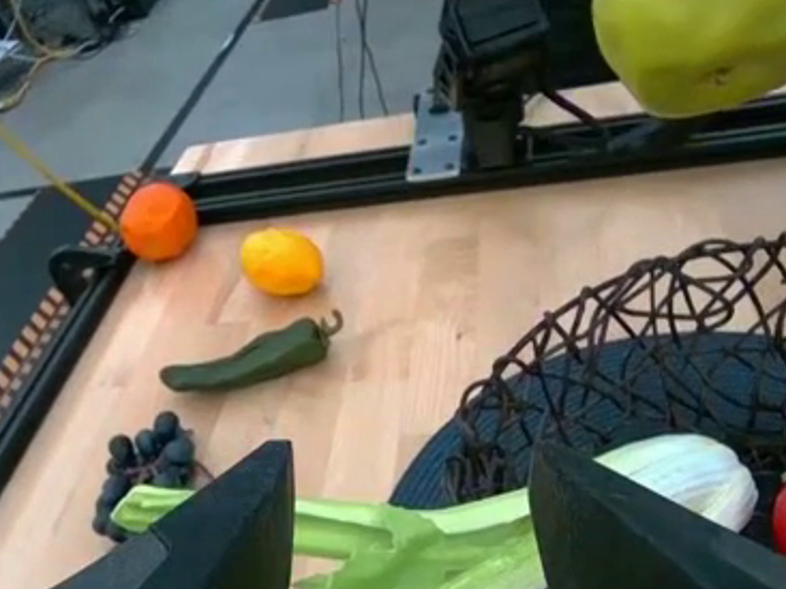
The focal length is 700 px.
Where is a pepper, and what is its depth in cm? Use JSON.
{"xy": [290, 348], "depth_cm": 51.6}
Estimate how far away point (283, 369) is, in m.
0.523
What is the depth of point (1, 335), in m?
2.203
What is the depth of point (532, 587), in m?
0.220
